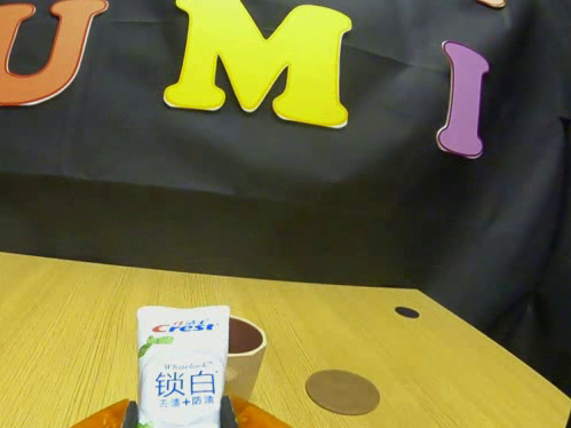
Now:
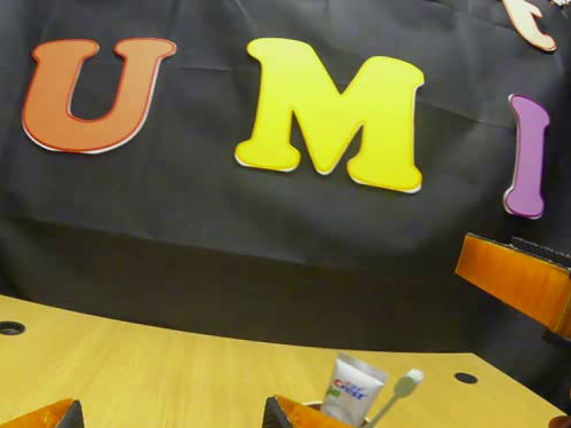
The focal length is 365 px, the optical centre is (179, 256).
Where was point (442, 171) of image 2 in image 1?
[370, 109]
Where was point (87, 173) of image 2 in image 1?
[25, 123]
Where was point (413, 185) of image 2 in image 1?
[339, 121]
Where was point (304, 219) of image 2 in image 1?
[232, 154]
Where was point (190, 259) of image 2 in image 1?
[123, 197]
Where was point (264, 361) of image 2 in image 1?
[200, 292]
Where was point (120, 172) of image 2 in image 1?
[56, 120]
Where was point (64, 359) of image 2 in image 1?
[9, 295]
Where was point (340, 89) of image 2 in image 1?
[265, 35]
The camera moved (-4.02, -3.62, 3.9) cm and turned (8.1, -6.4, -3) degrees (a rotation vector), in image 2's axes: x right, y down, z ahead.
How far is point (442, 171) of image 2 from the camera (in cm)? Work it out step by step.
Same point in image 1: (370, 109)
Lens distortion: too large to triangulate
Estimated depth ≈ 52.4 cm
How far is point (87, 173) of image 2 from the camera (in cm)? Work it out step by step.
Same point in image 1: (25, 123)
Lens distortion: too large to triangulate
Estimated depth ≈ 60.0 cm
